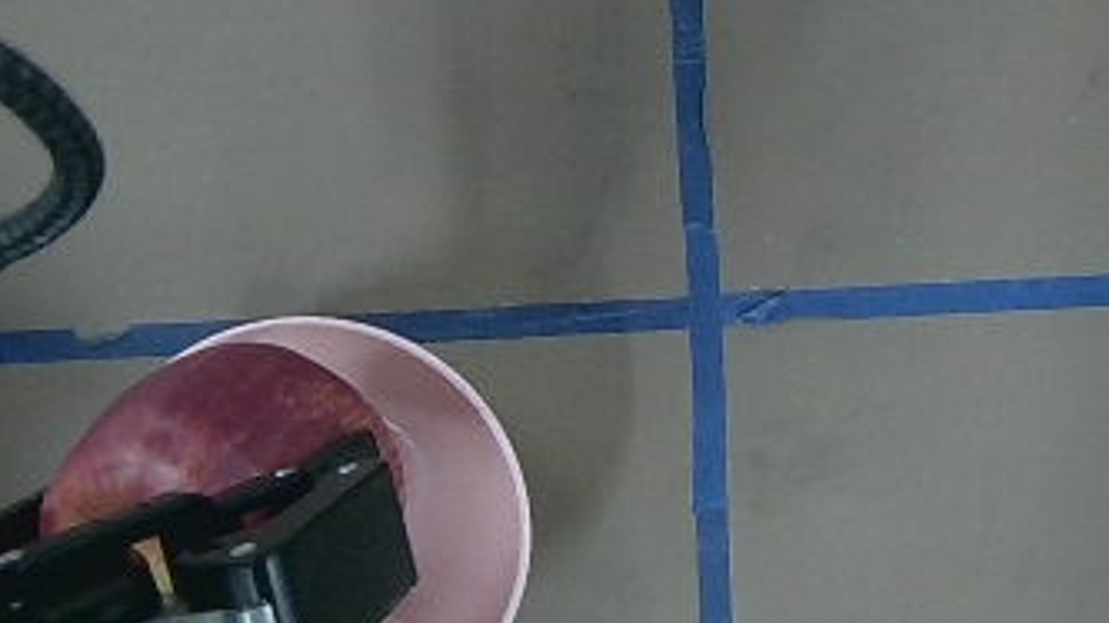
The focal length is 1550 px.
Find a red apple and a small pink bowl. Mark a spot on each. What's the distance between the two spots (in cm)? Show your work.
Red apple: at (228, 414), depth ≈ 36.4 cm
Small pink bowl: at (464, 498), depth ≈ 46.0 cm
Offset across the image ≈ 5.2 cm
Depth offset = 46.0 − 36.4 = 9.6 cm
Distance = √(offset across the image² + depth offset²) = √(5.2² + 9.6²) = 10.9 cm
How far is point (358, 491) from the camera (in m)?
0.30
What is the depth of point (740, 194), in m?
0.48
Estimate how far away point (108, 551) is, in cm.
27.5
